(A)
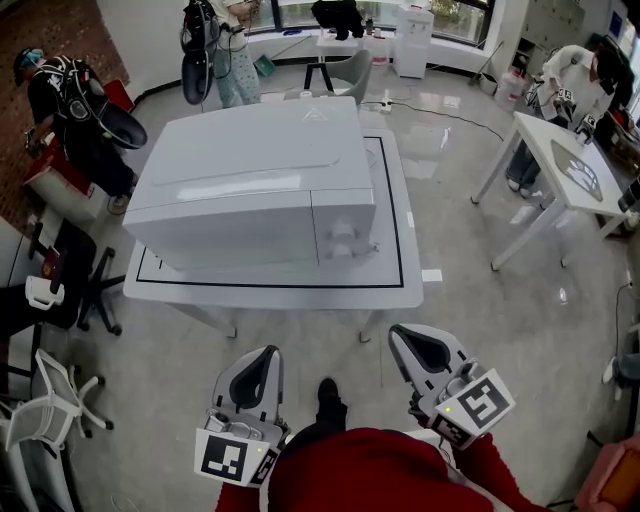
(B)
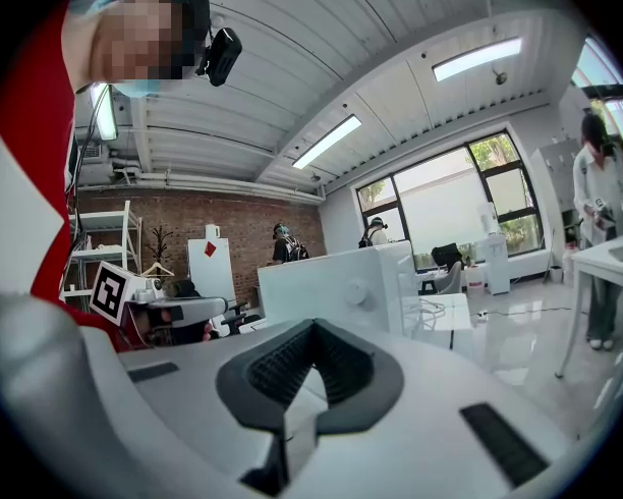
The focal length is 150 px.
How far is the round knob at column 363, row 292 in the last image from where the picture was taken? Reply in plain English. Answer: Estimated at 0.23 m.
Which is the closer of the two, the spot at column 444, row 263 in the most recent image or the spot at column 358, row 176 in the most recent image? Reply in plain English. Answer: The spot at column 444, row 263 in the most recent image, it seems.
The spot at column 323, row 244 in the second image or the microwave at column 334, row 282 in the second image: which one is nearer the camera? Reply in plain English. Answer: The nearer one is the microwave at column 334, row 282 in the second image.
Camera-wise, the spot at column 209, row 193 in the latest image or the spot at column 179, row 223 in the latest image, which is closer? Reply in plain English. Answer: The spot at column 179, row 223 in the latest image, I think.
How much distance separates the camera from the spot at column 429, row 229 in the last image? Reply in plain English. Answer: The depth is 2.42 m.
